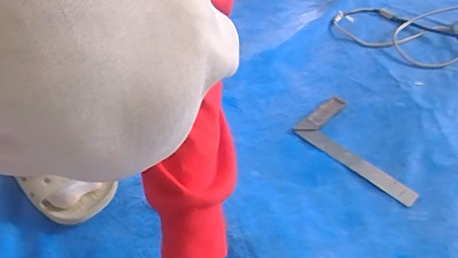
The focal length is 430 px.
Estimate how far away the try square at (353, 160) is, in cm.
61.0
